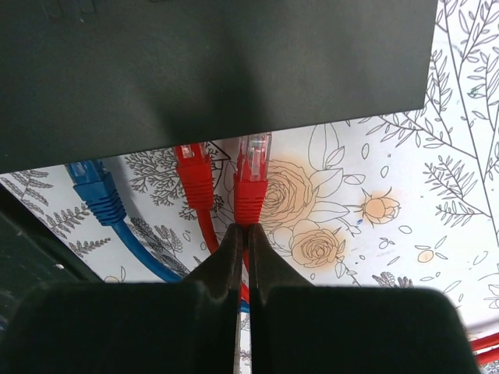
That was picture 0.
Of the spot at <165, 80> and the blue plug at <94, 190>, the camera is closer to the spot at <165, 80>.
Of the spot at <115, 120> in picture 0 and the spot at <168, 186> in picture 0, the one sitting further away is the spot at <168, 186> in picture 0.
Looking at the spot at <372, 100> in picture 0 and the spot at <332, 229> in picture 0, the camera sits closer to the spot at <372, 100> in picture 0.
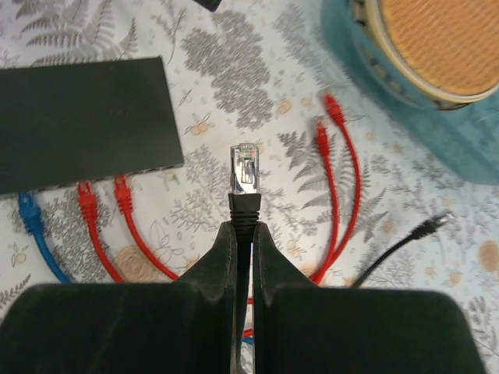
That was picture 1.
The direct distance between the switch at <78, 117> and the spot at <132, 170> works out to 6 centimeters.
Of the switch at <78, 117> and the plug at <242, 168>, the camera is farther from the switch.
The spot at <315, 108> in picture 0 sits 10 centimeters from the camera.
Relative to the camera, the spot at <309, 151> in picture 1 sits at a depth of 34 centimeters.
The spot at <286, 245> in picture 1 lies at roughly 32 centimeters from the camera.
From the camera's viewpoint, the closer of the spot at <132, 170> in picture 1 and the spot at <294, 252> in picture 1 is the spot at <132, 170> in picture 1.
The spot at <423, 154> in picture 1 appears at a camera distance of 38 centimeters.
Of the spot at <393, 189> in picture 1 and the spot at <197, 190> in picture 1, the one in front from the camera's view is the spot at <197, 190> in picture 1.
